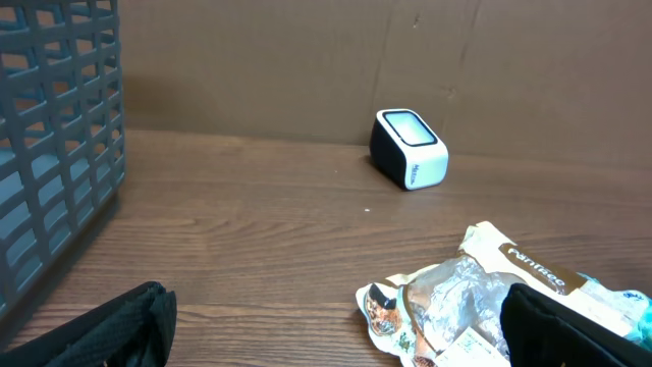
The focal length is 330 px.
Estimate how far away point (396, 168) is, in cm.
51.6
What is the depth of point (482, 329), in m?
0.26
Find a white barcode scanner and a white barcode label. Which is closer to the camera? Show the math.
White barcode scanner: pixel (409, 151), depth ≈ 49.1 cm
White barcode label: pixel (472, 351), depth ≈ 24.8 cm
Depths: 24.8 < 49.1
Answer: white barcode label
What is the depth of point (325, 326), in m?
0.28
